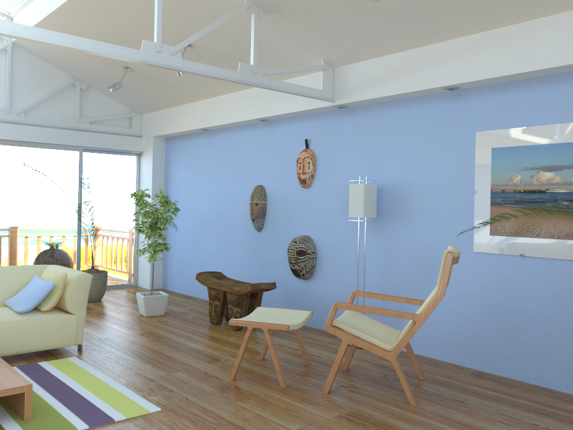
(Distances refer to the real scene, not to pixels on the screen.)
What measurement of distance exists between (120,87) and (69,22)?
0.94 m

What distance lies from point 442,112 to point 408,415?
8.01ft

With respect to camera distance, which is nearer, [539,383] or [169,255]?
[539,383]

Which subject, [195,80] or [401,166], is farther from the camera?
[195,80]

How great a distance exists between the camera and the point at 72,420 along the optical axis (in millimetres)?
3096

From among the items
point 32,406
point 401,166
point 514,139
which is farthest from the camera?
point 401,166

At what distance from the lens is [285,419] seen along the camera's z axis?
10.5 feet

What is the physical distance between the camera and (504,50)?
3.91 m

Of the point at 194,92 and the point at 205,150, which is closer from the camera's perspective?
the point at 194,92

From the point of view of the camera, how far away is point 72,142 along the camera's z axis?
745 centimetres

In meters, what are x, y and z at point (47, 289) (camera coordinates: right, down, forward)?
(-1.90, 0.59, 4.38)

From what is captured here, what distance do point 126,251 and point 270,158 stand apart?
124 inches

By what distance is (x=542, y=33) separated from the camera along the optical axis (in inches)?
146

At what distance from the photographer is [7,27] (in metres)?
3.32

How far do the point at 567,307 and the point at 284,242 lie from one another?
2.99 metres

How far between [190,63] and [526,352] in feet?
10.7

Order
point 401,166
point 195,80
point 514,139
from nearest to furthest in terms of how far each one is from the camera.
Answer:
point 514,139
point 401,166
point 195,80

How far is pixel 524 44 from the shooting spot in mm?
3799

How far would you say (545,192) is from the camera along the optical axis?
388 centimetres

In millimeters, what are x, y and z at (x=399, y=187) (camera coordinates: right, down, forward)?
(997, -239, 4850)

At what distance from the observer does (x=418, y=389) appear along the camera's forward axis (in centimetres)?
378

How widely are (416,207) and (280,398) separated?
2.05m

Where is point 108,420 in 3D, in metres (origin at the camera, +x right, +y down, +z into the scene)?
(-1.00, 1.15, 3.12)
